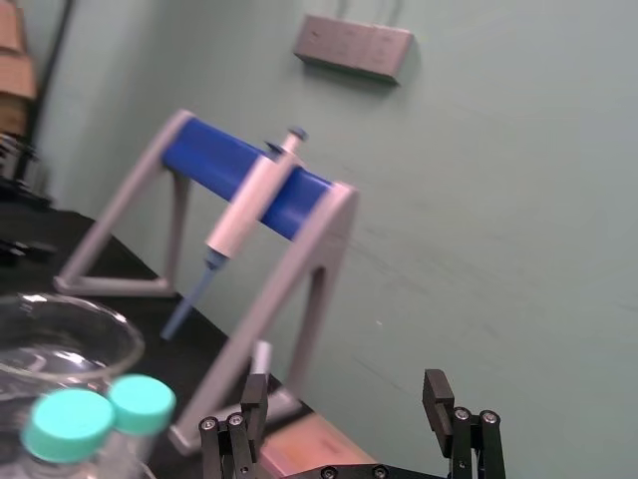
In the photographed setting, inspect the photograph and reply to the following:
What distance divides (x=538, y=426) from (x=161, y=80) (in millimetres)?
1238

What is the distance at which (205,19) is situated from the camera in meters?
1.06

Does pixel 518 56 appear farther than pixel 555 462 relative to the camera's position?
Yes

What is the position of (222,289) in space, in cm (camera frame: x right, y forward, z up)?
(-24.2, 95.1, -10.7)

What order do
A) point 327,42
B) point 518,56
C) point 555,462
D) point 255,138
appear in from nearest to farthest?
point 555,462 → point 518,56 → point 327,42 → point 255,138

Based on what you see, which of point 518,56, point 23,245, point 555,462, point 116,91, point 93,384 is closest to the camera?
point 93,384

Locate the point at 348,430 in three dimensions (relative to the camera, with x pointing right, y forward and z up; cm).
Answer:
(4.9, 75.6, -35.7)

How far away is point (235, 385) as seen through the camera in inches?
18.46

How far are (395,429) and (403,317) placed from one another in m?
0.20

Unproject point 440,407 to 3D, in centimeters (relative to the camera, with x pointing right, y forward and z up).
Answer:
(4.7, 15.6, -6.5)

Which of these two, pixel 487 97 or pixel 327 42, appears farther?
pixel 327 42

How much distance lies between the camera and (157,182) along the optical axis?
1.13m

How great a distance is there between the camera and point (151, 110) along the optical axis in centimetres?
116.3

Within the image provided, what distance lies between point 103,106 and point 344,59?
942mm

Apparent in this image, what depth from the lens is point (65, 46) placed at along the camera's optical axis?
146.9 centimetres

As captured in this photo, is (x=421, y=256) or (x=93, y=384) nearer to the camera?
(x=93, y=384)

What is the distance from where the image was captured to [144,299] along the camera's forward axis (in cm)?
57.1

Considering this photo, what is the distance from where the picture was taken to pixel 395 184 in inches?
29.46

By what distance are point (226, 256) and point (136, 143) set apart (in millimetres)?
996

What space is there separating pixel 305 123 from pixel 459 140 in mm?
339

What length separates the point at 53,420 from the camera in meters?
0.18

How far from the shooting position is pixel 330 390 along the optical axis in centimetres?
78.5

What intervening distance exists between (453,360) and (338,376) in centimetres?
22.9
